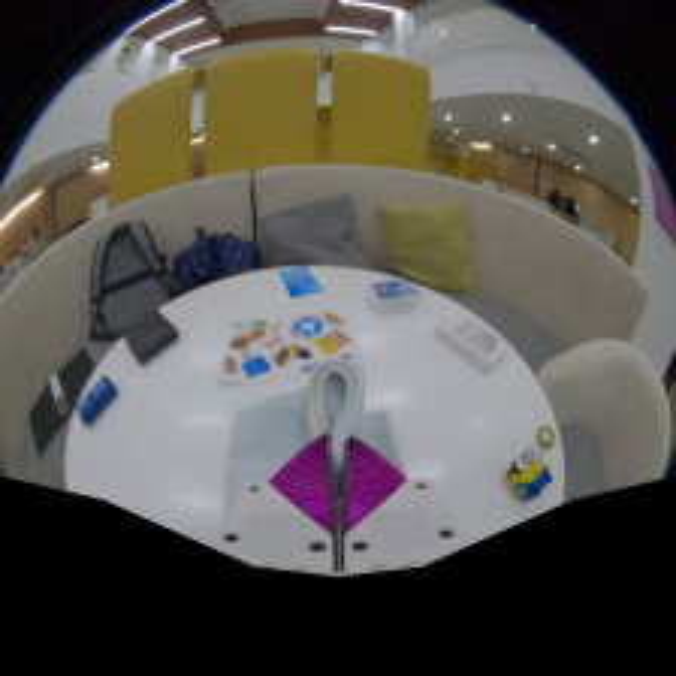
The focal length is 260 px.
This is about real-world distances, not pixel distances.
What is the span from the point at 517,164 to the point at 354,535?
10.725 metres

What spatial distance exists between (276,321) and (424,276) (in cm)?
81.6

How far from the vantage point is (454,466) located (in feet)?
0.861

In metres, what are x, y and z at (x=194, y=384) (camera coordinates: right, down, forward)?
(-0.214, 0.071, 0.349)

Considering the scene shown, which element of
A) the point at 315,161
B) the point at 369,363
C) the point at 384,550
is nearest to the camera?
the point at 384,550

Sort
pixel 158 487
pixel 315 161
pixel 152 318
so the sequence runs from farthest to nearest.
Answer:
pixel 315 161
pixel 152 318
pixel 158 487

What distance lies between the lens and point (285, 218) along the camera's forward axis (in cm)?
102.1

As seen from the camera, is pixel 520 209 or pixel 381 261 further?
pixel 381 261

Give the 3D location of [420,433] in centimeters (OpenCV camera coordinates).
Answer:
(10.2, 11.9, 30.1)

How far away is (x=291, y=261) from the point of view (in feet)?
3.356

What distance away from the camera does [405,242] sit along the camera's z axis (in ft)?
3.460

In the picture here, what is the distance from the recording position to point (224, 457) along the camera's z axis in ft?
0.872

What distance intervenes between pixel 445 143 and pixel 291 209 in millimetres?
9101

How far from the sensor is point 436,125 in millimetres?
5558

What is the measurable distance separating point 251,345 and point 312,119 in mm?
1171

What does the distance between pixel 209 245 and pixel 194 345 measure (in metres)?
0.708

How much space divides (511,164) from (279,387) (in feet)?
35.028

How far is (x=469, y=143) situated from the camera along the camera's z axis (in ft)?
20.717

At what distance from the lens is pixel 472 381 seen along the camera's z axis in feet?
1.186

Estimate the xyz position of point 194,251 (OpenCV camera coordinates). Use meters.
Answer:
(-0.570, -0.337, 0.898)

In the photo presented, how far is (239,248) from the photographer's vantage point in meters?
1.010

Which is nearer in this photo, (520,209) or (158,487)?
(158,487)

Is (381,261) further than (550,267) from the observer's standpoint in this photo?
Yes
